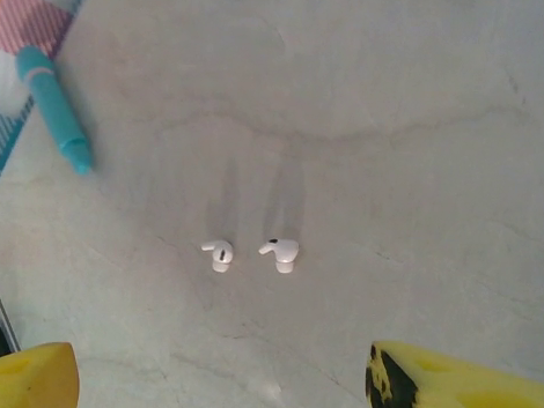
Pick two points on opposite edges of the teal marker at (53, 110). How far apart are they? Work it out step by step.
Physical size ≈ 3.4 cm
Endpoints: (42, 117), (68, 102)
Size in the image = √((68 - 42)² + (117 - 102)²) = 30 px
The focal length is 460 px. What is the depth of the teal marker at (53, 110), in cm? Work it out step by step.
Distance from the camera = focal length · physical size / size in the image = 460 · 3.4 / 30 = 52.1 cm
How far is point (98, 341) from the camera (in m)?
0.425
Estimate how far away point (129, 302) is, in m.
0.409
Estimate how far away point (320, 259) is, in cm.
29.5
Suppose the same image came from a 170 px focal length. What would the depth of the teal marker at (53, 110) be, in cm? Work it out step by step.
Distance from the camera = focal length · physical size / size in the image = 170 · 3.4 / 30 = 19.3 cm
